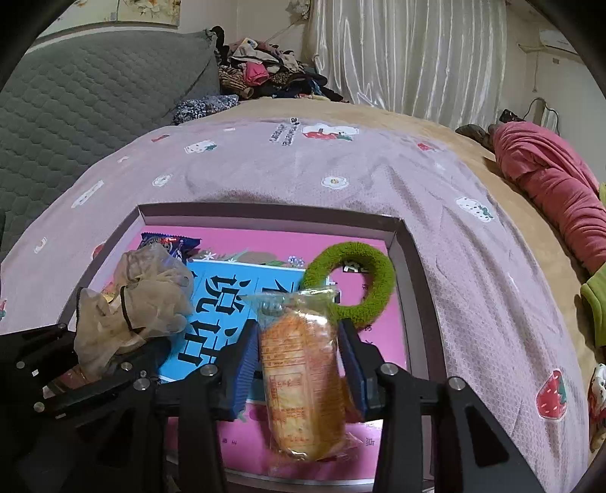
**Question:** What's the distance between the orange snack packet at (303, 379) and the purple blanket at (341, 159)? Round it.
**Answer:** 0.36 m

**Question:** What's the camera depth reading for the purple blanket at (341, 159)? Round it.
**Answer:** 0.36 m

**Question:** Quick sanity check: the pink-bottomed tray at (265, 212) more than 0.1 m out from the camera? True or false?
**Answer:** True

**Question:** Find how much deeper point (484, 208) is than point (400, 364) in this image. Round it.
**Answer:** 0.16 m

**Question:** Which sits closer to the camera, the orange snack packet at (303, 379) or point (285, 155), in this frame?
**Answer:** The orange snack packet at (303, 379)

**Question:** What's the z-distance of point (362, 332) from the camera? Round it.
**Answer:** 0.16 m

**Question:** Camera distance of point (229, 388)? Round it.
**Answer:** 0.07 m

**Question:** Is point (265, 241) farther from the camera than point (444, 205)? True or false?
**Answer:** False

